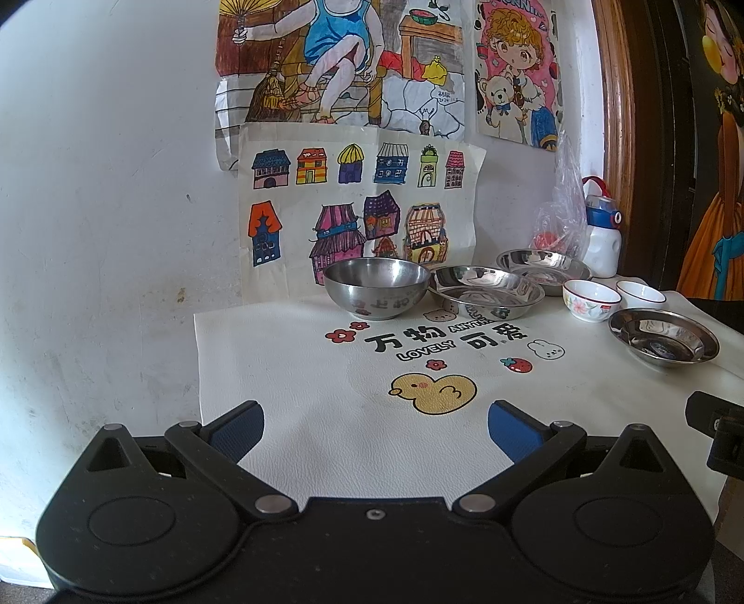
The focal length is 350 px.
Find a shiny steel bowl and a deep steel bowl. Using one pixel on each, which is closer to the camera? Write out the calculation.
Shiny steel bowl: pixel (381, 294), depth ≈ 37.1 cm
Deep steel bowl: pixel (662, 338), depth ≈ 33.1 cm
Comparison: 33.1 < 37.1
Answer: deep steel bowl
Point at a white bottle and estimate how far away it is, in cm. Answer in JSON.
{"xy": [603, 252], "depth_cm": 54.6}
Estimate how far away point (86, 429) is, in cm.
37.5
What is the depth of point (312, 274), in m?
0.468
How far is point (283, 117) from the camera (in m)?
0.368
